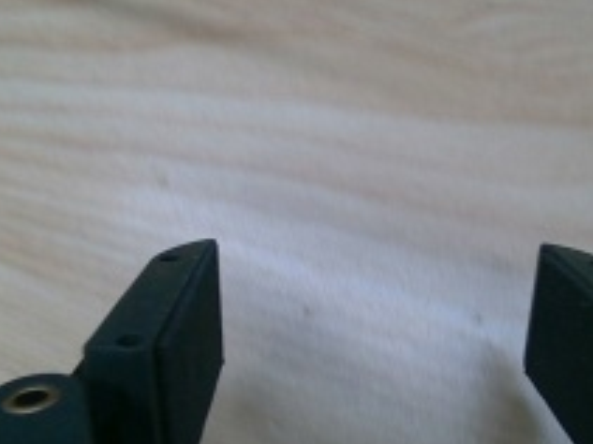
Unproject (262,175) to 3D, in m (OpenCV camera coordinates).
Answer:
(-0.008, -0.011, 0.143)

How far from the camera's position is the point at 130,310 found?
78 mm

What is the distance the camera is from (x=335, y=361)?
0.12 metres

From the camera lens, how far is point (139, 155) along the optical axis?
14.8 cm

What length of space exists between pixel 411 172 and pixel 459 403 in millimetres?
53

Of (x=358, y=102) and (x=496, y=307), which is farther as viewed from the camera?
(x=358, y=102)

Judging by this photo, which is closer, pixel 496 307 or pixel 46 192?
pixel 496 307

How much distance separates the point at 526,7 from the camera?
16.3 cm

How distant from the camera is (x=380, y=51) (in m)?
0.16

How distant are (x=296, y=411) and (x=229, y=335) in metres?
0.02

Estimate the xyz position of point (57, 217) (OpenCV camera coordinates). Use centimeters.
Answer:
(-5.4, -0.1, 14.2)

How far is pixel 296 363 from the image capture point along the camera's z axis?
0.12m

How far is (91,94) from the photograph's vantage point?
0.516ft

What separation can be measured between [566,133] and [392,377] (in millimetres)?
73

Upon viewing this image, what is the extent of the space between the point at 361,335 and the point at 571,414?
4.8cm

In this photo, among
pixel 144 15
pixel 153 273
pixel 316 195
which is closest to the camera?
pixel 153 273

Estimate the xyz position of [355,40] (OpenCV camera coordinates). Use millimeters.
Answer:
(15, -46, 160)

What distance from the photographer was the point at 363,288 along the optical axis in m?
0.13

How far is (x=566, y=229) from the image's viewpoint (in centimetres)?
13.2

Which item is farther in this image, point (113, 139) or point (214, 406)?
point (113, 139)

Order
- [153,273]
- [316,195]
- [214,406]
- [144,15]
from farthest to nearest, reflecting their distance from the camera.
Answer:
[144,15] → [316,195] → [214,406] → [153,273]

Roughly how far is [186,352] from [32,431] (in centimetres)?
2.3

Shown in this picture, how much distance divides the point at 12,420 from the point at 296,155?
95 mm
